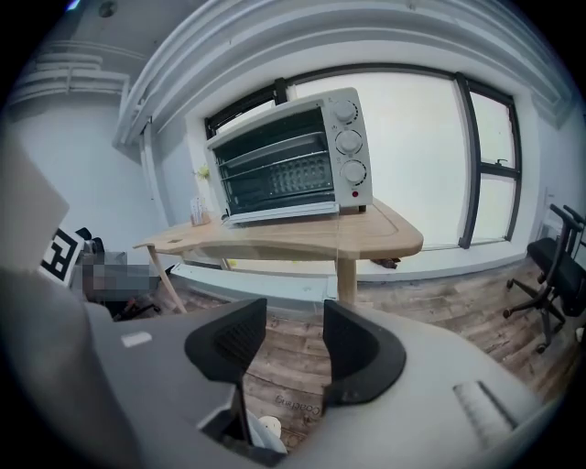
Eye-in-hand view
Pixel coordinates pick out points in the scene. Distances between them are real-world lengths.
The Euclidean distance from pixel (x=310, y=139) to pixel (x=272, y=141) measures 13 cm.
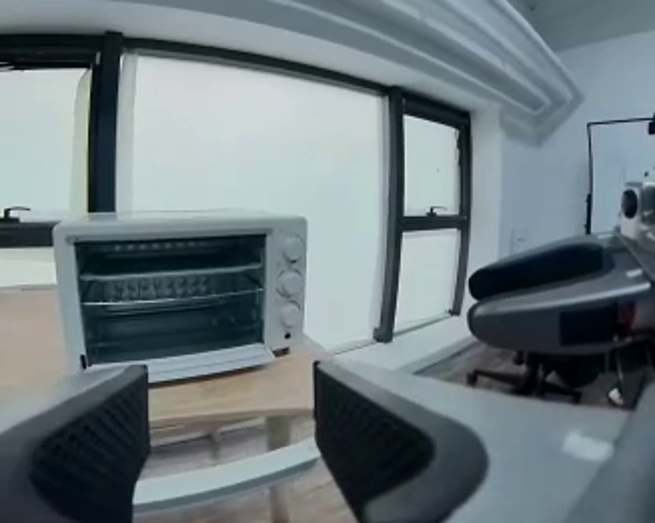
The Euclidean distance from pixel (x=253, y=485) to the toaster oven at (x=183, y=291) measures 30 cm.
